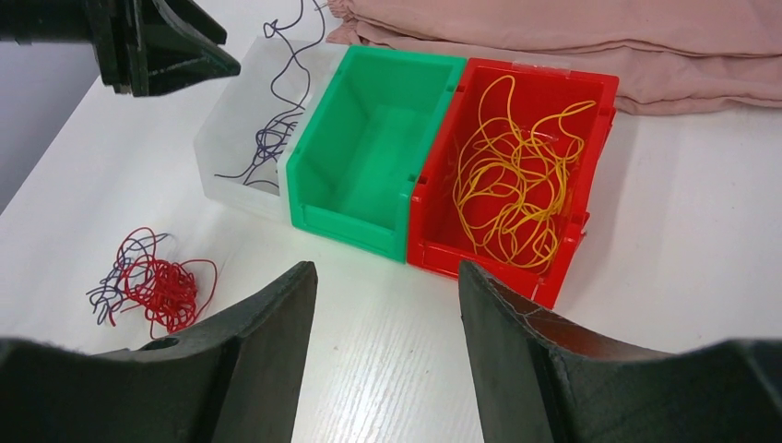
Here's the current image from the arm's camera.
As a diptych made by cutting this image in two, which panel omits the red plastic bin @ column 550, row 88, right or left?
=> left
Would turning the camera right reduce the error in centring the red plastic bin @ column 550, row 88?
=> yes
